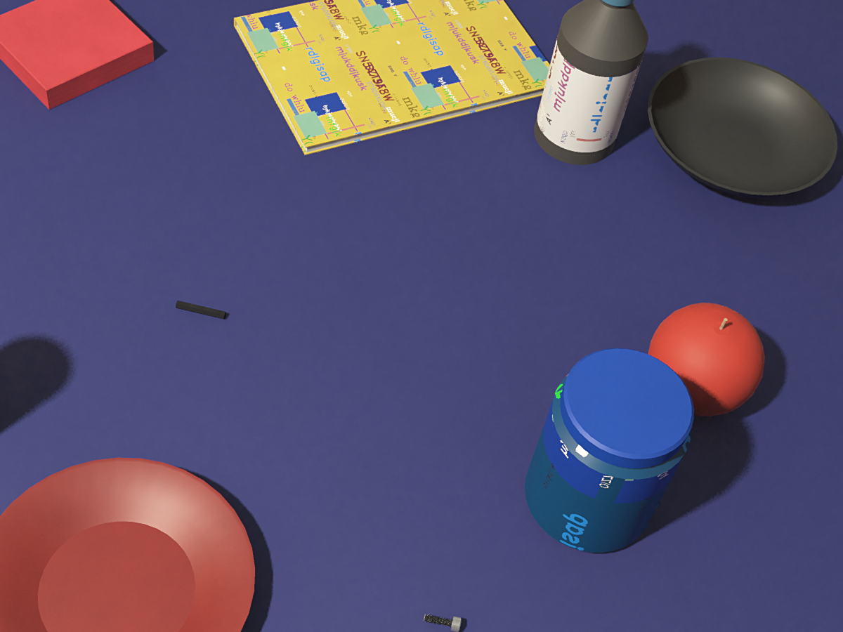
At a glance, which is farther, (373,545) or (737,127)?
(737,127)

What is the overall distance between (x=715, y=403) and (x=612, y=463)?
153 mm

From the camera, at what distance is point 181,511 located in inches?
33.69

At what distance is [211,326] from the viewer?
0.961 m

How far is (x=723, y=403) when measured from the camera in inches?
36.23

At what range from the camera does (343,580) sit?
0.852 metres

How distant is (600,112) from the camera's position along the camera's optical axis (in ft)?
3.464

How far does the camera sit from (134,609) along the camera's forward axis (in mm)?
820

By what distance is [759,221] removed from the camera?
3.571ft

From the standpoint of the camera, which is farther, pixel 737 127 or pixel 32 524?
pixel 737 127

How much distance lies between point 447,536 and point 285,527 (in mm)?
107

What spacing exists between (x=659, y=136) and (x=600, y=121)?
5.7cm

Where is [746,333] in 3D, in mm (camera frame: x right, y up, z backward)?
(225, -12, -922)

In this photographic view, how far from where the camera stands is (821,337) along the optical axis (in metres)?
1.022

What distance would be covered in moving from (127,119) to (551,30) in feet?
1.281

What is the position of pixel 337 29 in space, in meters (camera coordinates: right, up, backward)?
(-0.073, 0.249, -1.155)

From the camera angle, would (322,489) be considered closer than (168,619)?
No
